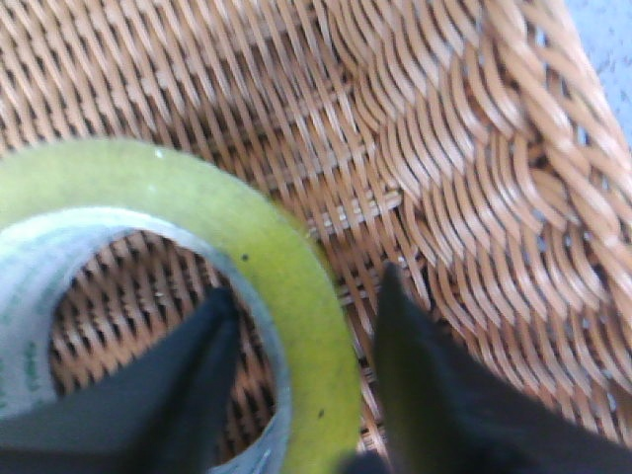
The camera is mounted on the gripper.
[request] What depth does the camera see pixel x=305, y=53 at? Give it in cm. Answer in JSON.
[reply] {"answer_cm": 15.6}
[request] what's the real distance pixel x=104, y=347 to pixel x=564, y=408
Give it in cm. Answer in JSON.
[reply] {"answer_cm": 13.4}
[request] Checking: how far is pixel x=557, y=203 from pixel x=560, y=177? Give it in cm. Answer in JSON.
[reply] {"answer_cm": 0.6}
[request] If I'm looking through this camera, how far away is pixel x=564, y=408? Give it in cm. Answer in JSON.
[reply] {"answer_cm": 12.2}
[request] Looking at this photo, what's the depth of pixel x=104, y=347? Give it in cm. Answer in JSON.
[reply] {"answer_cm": 15.5}
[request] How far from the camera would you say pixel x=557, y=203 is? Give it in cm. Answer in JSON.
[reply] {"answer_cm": 10.5}
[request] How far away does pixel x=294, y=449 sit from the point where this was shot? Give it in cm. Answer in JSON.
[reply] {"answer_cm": 10.2}
